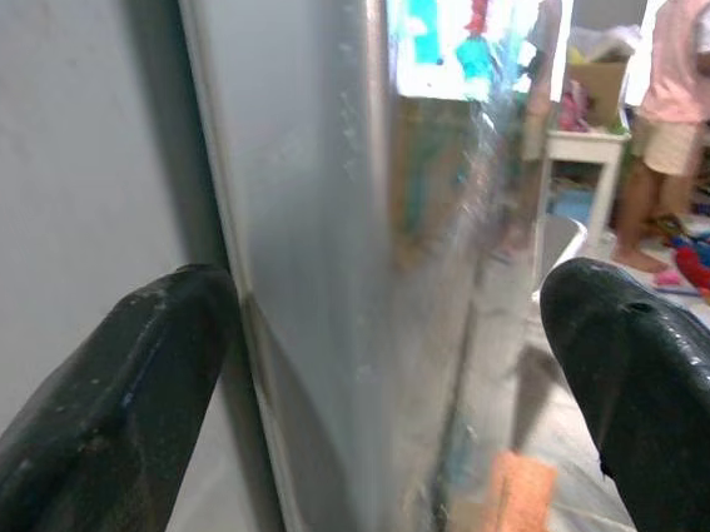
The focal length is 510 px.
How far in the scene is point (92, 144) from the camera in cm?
8.6

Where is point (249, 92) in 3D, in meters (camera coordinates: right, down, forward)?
(-0.016, -0.027, 0.080)

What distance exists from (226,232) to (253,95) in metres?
0.03

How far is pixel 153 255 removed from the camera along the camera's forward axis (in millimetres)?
102

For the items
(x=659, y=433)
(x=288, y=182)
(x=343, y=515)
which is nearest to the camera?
(x=659, y=433)

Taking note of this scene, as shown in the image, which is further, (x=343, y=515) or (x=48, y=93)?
(x=343, y=515)

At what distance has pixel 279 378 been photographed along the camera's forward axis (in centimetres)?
10.5

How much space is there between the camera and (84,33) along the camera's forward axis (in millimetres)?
80

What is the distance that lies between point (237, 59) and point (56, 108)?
0.03 meters

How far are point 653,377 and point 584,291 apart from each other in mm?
21

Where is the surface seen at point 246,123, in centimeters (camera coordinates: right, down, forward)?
(-1.7, -2.3, 8.2)

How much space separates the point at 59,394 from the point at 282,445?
6.1 centimetres

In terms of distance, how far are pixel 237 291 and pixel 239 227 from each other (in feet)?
0.04

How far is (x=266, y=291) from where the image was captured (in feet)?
0.31

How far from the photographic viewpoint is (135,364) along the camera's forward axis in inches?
2.53

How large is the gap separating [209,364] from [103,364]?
0.87 inches

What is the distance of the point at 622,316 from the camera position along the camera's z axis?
0.240ft

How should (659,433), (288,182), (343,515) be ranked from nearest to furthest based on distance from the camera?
1. (659,433)
2. (288,182)
3. (343,515)

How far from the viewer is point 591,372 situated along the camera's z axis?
0.08 metres

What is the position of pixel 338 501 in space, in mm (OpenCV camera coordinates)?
(-3, 50, 109)

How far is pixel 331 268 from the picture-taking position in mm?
87

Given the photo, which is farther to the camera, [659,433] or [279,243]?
[279,243]
